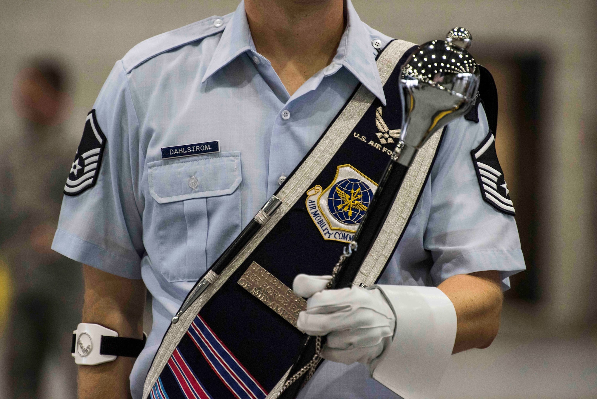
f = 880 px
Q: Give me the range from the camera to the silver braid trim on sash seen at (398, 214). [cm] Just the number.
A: 132.4
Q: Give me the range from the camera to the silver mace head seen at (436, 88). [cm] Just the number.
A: 105.8
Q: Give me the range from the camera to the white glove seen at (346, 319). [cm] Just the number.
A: 108.8
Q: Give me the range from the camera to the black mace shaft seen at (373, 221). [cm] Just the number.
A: 111.6
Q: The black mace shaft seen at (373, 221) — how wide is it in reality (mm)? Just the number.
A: 26
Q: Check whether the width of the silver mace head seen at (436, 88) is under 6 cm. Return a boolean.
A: false
